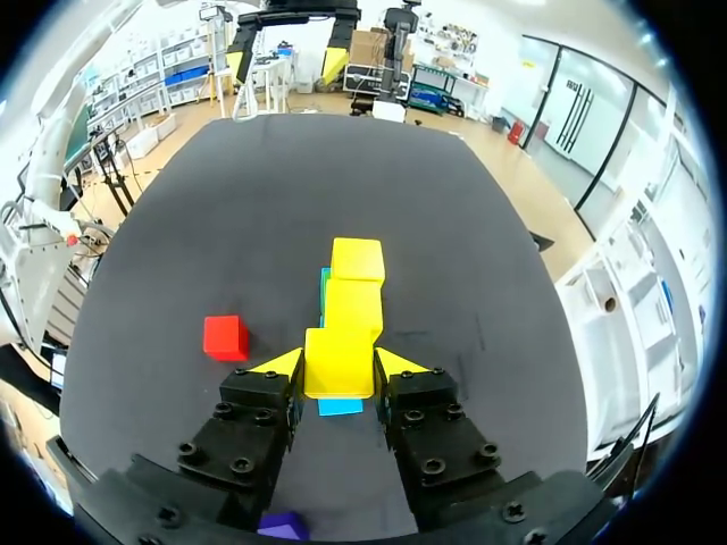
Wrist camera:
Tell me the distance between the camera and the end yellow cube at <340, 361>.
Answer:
Roughly 10.2 cm from the viewpoint.
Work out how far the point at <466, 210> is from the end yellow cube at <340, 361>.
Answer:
Close to 32.3 cm.
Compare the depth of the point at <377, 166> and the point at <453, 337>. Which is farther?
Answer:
The point at <377, 166> is the more distant one.
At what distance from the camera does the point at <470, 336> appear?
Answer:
The depth is 21.1 cm.
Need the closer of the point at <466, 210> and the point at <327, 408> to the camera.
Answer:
the point at <327, 408>
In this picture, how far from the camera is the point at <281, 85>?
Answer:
Depth: 232.8 cm.
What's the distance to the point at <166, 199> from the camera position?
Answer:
Somewhere near 28.7 cm.
